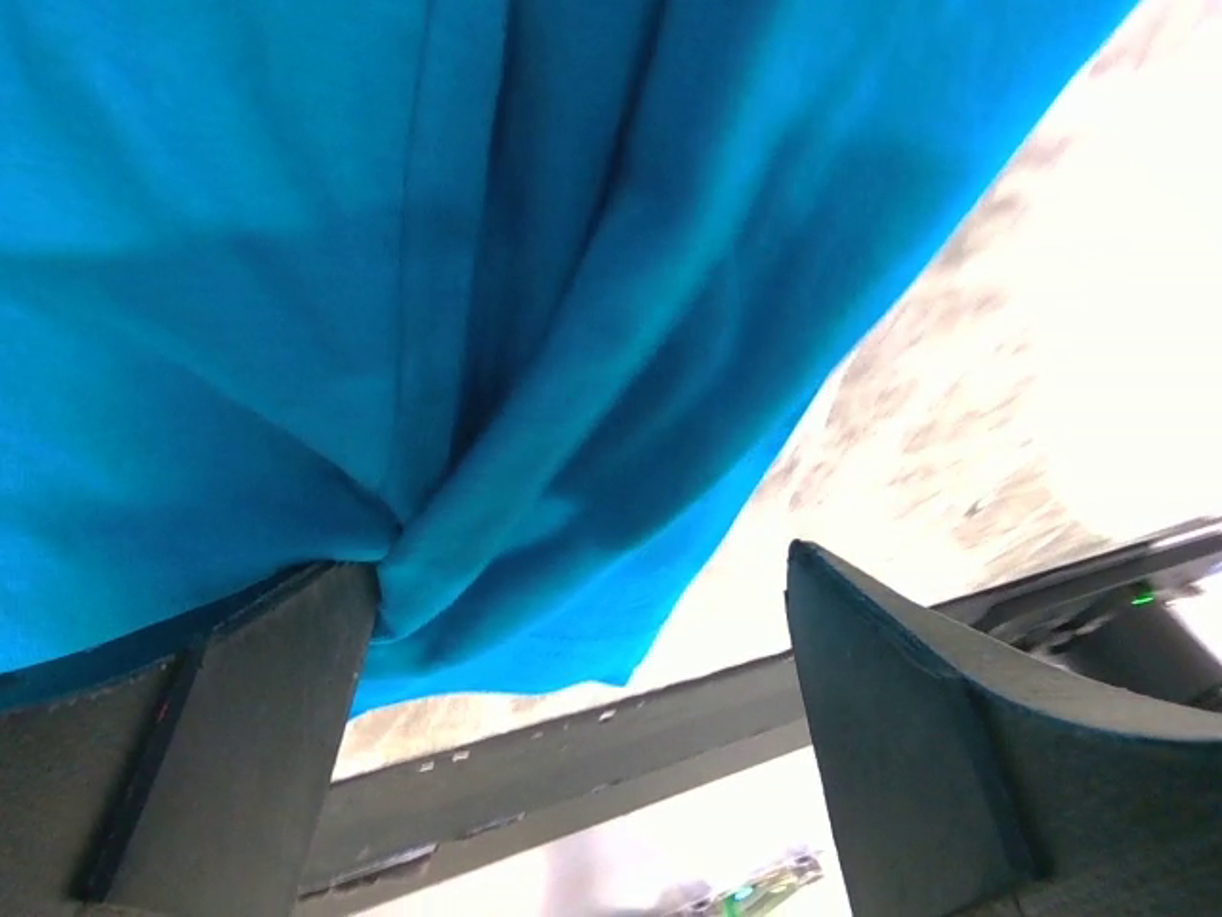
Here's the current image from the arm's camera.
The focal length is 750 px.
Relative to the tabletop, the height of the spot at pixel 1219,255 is 0 centimetres.
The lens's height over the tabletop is 10 centimetres.
